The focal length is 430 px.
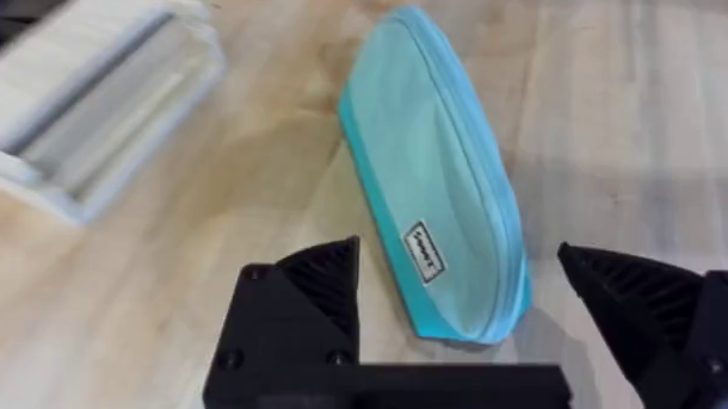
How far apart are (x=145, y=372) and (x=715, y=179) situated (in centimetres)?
41.1

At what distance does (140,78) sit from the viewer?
327mm

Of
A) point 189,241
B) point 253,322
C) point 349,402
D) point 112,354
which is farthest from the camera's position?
point 189,241

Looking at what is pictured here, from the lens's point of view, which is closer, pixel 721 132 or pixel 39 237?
pixel 39 237

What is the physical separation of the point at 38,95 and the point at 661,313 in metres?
0.348

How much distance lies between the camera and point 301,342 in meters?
0.111

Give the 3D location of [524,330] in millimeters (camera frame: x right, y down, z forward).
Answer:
(99, 78, 267)

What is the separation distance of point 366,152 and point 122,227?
177 millimetres

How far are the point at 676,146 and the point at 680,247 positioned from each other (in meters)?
0.088

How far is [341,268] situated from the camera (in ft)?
0.496

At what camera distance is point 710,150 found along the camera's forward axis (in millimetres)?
332

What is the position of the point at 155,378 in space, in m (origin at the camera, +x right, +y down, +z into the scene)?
(-0.124, 0.104, 0.257)

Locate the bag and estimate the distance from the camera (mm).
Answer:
(444, 196), 230 mm

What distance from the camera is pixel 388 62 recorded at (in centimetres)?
28.1

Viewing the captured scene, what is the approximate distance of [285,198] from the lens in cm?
31.1

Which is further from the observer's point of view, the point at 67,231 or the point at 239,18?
the point at 239,18

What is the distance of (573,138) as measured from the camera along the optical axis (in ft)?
1.106

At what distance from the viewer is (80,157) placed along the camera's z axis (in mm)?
297
